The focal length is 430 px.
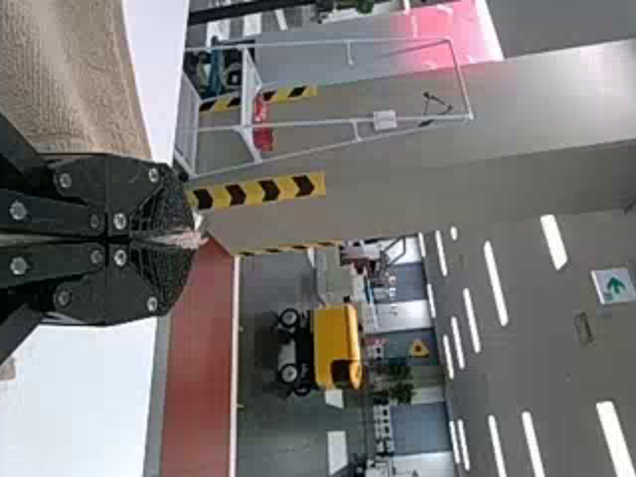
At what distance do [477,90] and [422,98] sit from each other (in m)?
0.304

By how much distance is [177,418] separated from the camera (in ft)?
6.894

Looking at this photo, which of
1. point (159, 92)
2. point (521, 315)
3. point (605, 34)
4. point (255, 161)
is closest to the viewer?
point (159, 92)

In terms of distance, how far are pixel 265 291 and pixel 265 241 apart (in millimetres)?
1171

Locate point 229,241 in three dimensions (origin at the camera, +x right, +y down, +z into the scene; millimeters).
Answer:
(-573, 19, 2855)

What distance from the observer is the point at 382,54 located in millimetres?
2462

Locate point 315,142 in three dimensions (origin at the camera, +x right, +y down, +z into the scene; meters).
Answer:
(-0.014, -0.532, 2.384)

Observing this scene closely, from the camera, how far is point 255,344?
3459 millimetres

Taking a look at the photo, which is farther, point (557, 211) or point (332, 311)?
point (332, 311)

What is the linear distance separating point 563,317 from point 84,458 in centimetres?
441.9

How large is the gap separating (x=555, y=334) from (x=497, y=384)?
298.8cm

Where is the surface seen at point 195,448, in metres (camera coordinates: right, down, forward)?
(-0.627, 1.081, 2.249)

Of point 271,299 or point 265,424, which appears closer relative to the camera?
point 265,424

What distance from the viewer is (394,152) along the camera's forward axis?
2.266 meters

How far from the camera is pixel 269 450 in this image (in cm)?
344.9

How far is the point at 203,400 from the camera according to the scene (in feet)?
7.895

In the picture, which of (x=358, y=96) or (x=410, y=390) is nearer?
(x=358, y=96)

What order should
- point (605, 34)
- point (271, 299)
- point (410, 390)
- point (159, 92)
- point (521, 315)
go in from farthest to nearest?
point (410, 390) > point (521, 315) > point (271, 299) > point (605, 34) > point (159, 92)

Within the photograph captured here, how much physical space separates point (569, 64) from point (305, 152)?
1.539 meters

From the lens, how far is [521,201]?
256.5 cm

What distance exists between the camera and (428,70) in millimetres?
2470

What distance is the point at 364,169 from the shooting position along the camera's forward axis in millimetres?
2263

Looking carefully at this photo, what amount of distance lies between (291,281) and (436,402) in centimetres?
1070.1
